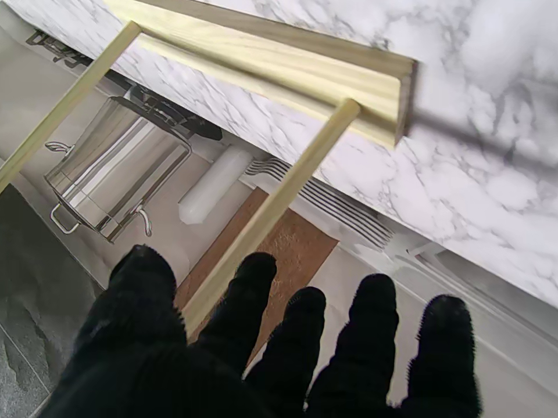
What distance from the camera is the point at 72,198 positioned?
0.604 m

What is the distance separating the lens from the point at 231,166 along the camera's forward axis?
55.5 centimetres

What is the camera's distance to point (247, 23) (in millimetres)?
236

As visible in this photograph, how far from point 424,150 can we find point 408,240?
0.228m

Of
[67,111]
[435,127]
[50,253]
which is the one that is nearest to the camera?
[435,127]

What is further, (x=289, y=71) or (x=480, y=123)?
(x=289, y=71)

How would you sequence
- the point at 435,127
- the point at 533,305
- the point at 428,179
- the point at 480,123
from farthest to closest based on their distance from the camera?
the point at 533,305 > the point at 428,179 > the point at 435,127 > the point at 480,123

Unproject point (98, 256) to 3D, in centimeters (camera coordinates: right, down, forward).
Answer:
(-31.6, 8.3, 53.2)

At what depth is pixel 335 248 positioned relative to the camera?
19.03 inches

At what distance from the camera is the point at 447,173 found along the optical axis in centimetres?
26.6

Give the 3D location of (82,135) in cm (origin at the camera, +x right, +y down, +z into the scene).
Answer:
(-43.3, -16.2, 67.7)

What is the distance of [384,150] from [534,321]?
320mm

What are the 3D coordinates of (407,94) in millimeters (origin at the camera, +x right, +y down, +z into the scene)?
(80, -71, 207)

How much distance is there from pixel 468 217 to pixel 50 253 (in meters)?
0.651

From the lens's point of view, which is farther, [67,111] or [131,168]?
[131,168]

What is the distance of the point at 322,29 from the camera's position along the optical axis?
0.208 m

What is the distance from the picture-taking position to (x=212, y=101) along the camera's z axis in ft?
1.518

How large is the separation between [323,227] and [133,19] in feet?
1.169

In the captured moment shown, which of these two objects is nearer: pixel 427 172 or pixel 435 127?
pixel 435 127

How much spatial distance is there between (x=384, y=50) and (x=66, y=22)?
628 millimetres

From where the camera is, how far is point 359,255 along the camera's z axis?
1.547 feet

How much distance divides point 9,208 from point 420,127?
2.562 feet

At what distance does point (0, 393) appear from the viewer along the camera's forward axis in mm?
474
